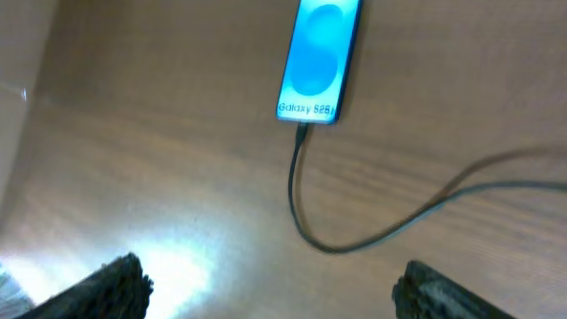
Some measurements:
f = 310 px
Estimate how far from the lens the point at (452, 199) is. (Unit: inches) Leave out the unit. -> 10.3
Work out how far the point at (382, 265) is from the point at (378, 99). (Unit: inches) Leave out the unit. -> 6.1
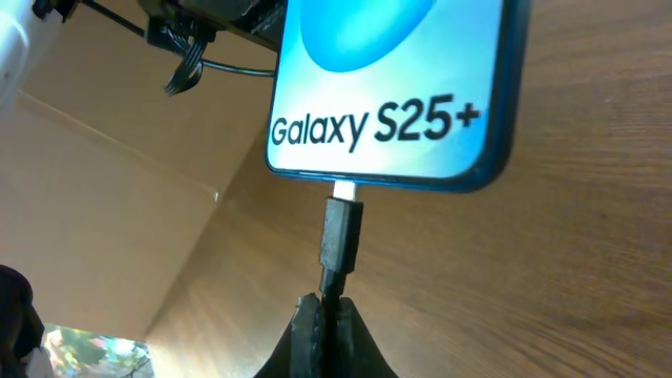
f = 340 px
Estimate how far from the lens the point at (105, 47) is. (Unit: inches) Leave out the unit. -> 27.4
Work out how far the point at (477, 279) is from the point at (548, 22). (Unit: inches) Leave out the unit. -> 12.9
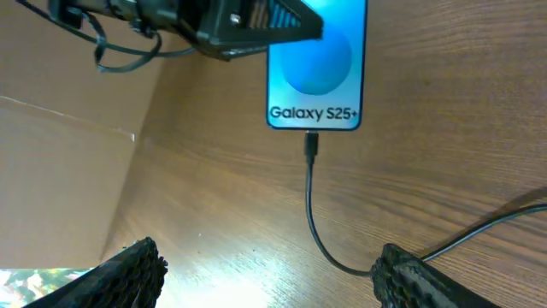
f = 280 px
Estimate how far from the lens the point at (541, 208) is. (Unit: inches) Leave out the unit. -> 7.6
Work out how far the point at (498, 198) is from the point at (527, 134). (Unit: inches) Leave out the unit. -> 2.1
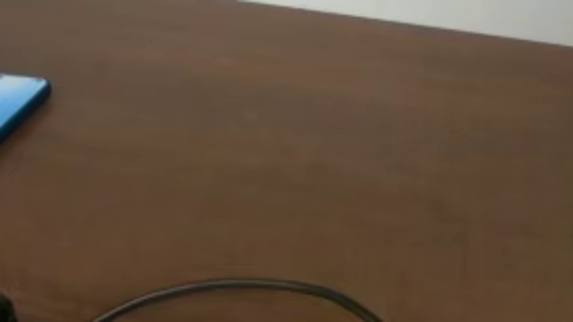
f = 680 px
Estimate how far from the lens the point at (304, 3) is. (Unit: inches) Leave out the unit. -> 24.9
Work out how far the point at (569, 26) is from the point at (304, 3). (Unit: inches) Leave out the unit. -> 9.6
